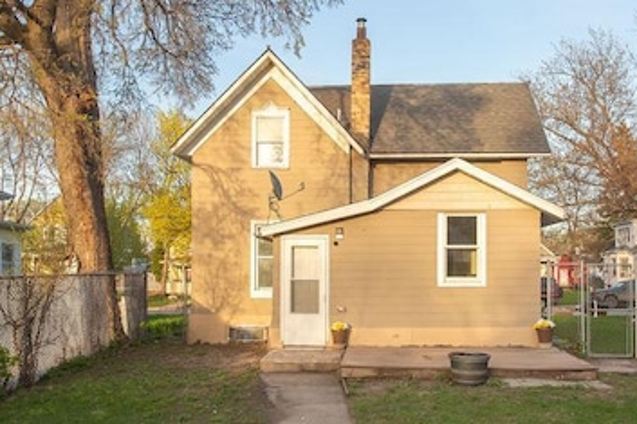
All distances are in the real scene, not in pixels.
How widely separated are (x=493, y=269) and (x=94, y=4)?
363 inches

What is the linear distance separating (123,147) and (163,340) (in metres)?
17.2

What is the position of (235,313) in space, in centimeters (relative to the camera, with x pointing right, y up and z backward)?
(-189, -232, -1571)

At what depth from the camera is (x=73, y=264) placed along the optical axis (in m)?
14.8

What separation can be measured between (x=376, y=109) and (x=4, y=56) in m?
8.95

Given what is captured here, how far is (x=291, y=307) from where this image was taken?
508 inches

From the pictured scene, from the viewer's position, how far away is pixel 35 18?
13584mm

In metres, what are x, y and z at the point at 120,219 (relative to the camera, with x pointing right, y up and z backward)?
(-10.45, -0.41, -36.63)

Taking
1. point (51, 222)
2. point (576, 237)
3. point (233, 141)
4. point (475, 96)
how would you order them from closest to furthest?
point (233, 141) < point (475, 96) < point (51, 222) < point (576, 237)

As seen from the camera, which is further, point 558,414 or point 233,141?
point 233,141

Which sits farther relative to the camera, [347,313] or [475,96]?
[475,96]

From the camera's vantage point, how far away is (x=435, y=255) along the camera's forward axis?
12.5 m

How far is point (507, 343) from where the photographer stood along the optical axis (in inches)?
488

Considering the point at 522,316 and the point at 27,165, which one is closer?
the point at 522,316

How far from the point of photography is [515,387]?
30.9 ft

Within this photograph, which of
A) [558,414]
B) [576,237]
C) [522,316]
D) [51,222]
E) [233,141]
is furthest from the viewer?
[576,237]

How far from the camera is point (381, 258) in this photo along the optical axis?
41.5 ft

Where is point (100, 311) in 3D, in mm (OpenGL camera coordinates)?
(-4501, -2060, -14288)

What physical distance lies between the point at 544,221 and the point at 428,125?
14.7ft

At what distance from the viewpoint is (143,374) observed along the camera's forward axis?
1115 cm

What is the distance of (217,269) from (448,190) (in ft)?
19.8

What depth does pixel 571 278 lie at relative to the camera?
36.1 m

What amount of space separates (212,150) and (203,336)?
4.29 m
